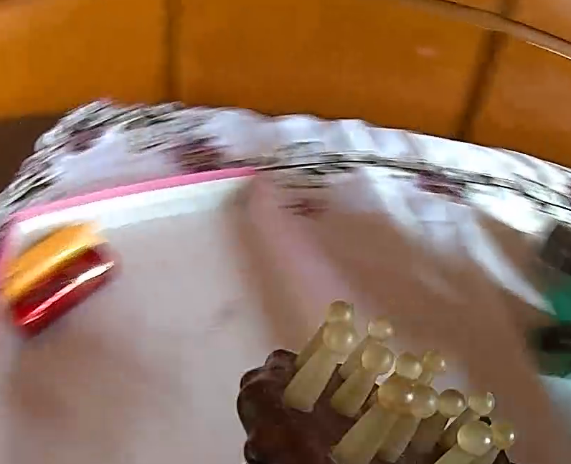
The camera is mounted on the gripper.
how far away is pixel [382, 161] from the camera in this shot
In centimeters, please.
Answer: 41.4 centimeters
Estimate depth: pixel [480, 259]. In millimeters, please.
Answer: 315 millimeters
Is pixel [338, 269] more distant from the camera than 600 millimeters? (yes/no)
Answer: No
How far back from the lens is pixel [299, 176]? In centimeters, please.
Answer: 37.1 centimeters
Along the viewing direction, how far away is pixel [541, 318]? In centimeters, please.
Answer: 26.9 centimeters
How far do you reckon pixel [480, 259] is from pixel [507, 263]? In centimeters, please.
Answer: 2.6 centimeters
